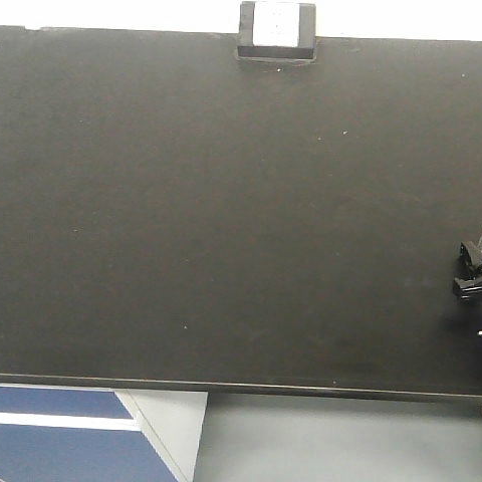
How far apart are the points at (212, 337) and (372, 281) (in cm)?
20.7
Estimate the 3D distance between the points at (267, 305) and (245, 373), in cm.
8.9
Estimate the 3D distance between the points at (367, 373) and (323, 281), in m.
0.13
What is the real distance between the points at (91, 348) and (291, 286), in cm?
24.2
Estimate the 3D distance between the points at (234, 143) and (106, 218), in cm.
22.9
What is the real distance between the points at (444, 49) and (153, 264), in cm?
71.7
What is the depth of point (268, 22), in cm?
94.7
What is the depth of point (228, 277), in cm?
62.7
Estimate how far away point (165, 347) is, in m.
0.56
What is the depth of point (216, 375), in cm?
54.2
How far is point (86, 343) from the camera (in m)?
0.57
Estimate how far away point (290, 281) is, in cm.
62.4
